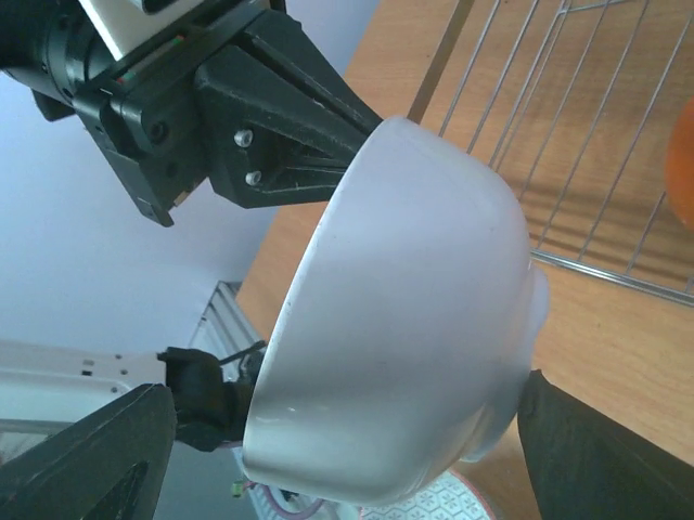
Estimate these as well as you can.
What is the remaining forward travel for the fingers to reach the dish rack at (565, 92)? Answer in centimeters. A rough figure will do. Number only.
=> 30
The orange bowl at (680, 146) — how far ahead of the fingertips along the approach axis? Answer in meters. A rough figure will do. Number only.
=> 0.15
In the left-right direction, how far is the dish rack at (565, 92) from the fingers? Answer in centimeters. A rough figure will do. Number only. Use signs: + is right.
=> 18
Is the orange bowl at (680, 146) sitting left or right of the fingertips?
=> right
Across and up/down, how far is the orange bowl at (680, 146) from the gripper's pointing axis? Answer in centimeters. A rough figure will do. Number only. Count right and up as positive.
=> 17, 3
